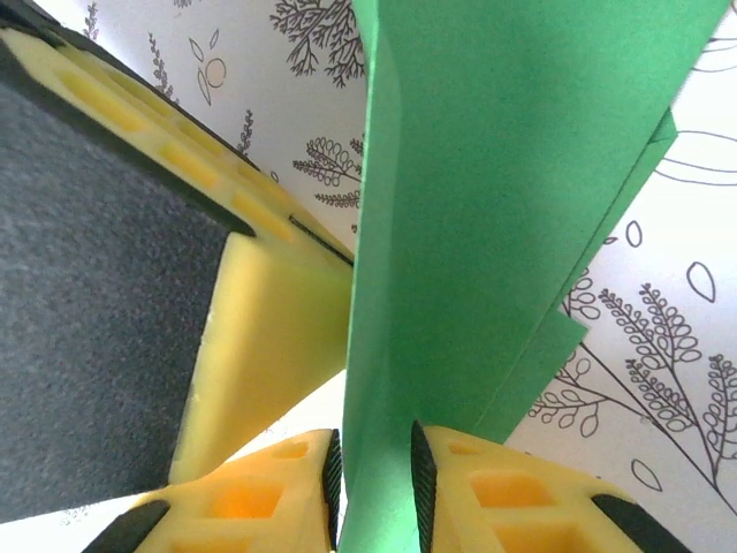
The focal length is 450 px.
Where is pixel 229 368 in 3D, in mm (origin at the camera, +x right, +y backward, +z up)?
(-17, -54, -11)

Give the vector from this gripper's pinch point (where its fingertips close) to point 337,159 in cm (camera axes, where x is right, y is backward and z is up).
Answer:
(-0.9, -1.1, 6.3)

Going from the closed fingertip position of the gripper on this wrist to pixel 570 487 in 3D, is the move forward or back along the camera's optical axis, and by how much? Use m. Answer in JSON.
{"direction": "back", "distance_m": 0.029}

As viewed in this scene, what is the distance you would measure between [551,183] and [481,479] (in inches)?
2.05

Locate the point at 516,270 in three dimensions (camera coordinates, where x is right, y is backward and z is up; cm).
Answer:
(2.8, -8.6, 0.1)

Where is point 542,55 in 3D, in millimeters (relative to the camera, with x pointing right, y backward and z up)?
(30, -77, 38)

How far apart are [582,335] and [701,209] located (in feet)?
0.10

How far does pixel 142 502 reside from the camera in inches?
2.48

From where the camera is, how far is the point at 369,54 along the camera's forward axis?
96 millimetres

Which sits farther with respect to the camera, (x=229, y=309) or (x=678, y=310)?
(x=678, y=310)

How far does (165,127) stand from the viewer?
0.211 feet

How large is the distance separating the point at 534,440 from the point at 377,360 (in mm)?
36

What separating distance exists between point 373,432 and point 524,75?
0.250 feet

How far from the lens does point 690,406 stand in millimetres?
78

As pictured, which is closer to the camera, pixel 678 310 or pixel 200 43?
pixel 678 310

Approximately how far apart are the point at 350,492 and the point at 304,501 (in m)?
0.04

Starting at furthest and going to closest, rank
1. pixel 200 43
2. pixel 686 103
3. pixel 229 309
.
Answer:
pixel 200 43 > pixel 686 103 > pixel 229 309

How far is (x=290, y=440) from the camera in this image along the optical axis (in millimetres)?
82

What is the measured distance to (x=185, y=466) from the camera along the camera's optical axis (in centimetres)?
5.8

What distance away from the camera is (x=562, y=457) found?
0.09m

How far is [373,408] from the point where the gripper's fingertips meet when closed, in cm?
0.8

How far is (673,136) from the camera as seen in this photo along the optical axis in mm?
75

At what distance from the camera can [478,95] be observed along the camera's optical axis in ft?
0.27

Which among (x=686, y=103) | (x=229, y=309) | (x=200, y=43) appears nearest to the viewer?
(x=229, y=309)

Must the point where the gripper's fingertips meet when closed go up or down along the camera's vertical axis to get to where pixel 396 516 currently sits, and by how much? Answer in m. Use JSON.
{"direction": "down", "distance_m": 0.019}
